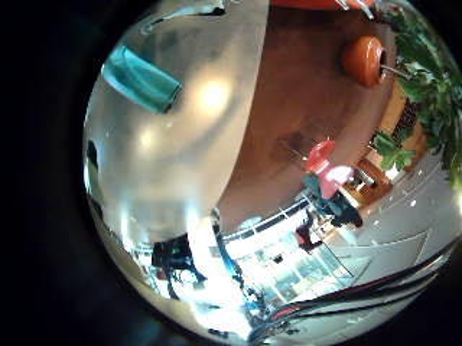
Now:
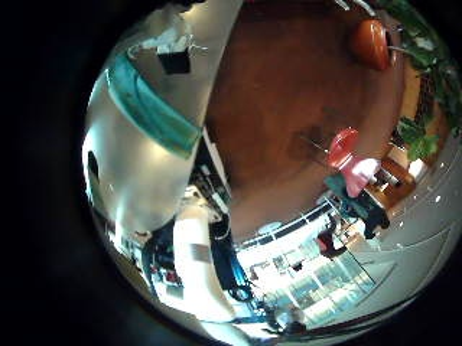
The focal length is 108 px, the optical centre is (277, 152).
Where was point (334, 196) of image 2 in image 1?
[311, 194]
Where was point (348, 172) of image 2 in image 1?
[323, 177]
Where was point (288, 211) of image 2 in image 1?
[268, 207]
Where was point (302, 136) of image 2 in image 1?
[282, 142]
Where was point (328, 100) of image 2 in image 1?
[312, 109]
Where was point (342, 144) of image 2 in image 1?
[320, 152]
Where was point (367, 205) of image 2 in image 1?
[341, 204]
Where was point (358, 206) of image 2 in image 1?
[333, 205]
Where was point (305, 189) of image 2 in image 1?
[284, 187]
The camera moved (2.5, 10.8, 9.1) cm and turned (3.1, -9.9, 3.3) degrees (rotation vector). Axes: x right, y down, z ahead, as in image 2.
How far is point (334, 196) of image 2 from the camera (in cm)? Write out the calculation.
In image 1: (311, 194)
Lens distortion: too large to triangulate
Estimated depth ≈ 296.7 cm
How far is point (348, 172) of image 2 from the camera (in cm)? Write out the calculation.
In image 1: (323, 177)
Lens distortion: too large to triangulate
Estimated depth ≈ 98.6 cm
